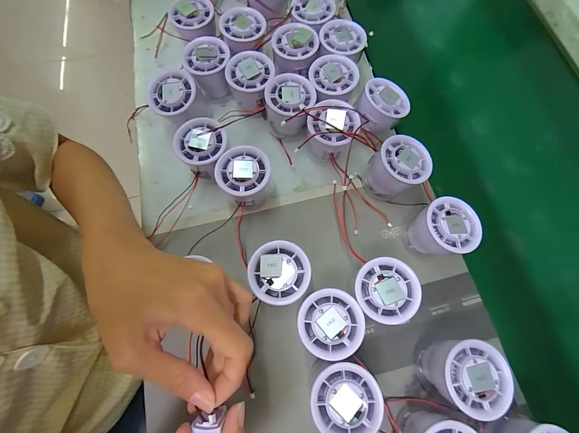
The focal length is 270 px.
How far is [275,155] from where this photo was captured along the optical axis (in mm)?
342

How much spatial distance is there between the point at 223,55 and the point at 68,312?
1.075 ft

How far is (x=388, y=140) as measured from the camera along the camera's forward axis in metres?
0.289

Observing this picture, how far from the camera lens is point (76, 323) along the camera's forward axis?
283mm

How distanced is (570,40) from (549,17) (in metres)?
0.052

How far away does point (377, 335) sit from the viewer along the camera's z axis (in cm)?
28.1

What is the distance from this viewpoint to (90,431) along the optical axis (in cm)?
33.4

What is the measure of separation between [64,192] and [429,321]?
39.8 centimetres

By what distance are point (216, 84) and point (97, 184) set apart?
18.2cm

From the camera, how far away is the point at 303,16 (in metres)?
0.347

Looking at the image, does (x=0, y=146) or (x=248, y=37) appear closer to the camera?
(x=0, y=146)

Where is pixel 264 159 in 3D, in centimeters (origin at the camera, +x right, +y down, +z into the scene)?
(-2.7, -6.1, 28.5)

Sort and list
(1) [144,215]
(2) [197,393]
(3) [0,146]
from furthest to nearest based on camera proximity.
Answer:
(1) [144,215]
(3) [0,146]
(2) [197,393]

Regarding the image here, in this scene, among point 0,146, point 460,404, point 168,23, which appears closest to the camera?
point 460,404

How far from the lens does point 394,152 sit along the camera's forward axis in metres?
0.286

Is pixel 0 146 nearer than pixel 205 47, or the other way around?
pixel 0 146

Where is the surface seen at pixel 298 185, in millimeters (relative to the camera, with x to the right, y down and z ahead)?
(11, -38, 332)

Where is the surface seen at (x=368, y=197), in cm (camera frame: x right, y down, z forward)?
(9.4, -2.3, 32.4)

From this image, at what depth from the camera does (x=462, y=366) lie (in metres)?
0.224

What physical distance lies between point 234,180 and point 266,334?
160 mm

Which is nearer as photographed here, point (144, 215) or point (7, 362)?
point (7, 362)

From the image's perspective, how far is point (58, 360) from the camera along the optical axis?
259 millimetres

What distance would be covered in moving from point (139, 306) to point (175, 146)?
0.609 ft
